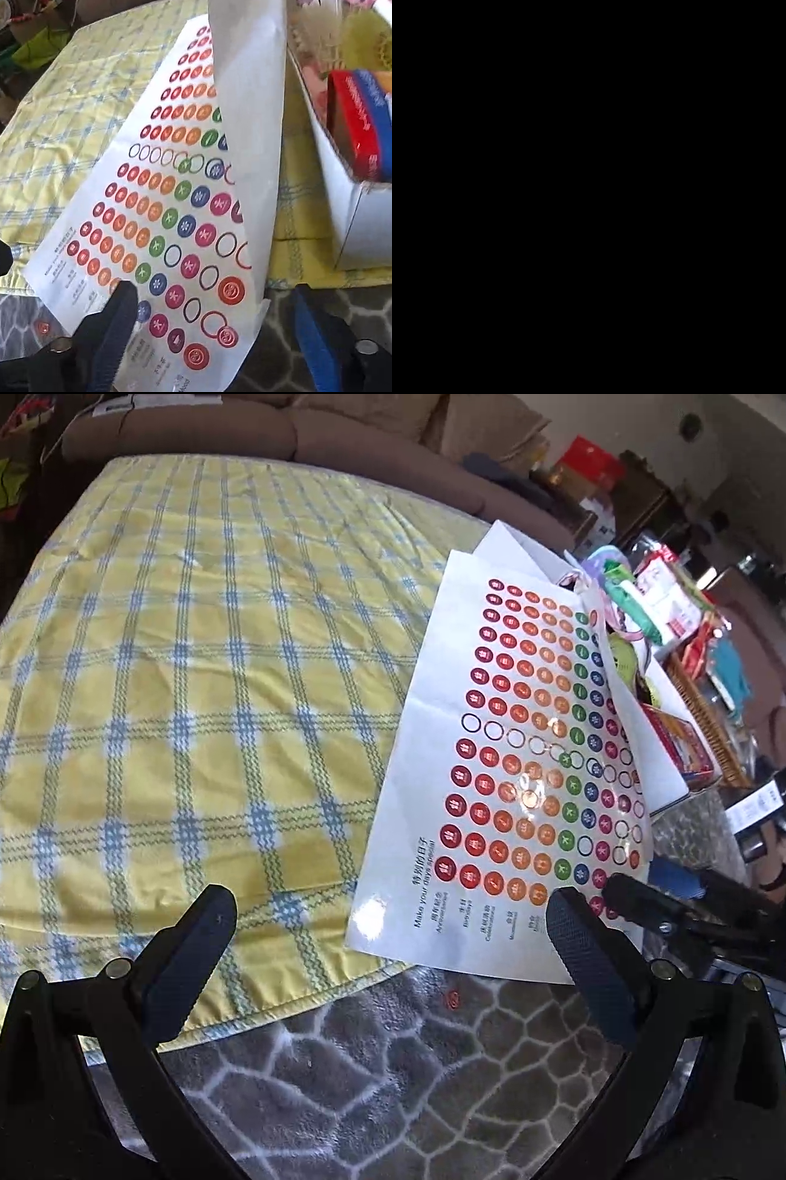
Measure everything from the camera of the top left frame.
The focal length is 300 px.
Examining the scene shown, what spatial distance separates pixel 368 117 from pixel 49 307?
0.19 m

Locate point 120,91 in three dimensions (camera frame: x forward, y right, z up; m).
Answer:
(0.287, -0.078, 0.107)

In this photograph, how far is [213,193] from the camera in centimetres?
17.3

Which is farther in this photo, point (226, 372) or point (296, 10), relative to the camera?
point (296, 10)

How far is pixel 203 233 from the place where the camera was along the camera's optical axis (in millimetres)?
161

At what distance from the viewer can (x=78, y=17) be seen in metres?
0.94

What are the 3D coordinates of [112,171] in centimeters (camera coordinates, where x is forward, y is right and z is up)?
(21.5, -6.1, 1.9)

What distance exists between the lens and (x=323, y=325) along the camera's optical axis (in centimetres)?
8.1

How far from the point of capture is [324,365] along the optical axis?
0.07 metres

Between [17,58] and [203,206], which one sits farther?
[17,58]

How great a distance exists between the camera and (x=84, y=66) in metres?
0.36

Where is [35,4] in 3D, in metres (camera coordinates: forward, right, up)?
(1.024, -0.747, 0.879)

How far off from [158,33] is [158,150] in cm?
24.6

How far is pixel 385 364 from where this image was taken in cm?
5.8

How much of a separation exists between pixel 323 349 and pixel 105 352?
64 millimetres

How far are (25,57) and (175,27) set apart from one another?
3.602 ft

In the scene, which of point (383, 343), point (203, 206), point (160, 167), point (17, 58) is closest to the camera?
point (383, 343)

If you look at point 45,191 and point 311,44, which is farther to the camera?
point 45,191

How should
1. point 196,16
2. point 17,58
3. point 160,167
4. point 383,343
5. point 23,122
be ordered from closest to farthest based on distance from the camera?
point 383,343 → point 160,167 → point 23,122 → point 196,16 → point 17,58

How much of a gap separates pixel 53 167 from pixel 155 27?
26.2cm

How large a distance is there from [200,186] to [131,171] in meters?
0.06

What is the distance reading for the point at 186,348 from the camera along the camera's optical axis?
130mm

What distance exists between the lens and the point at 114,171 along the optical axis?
21.4 cm
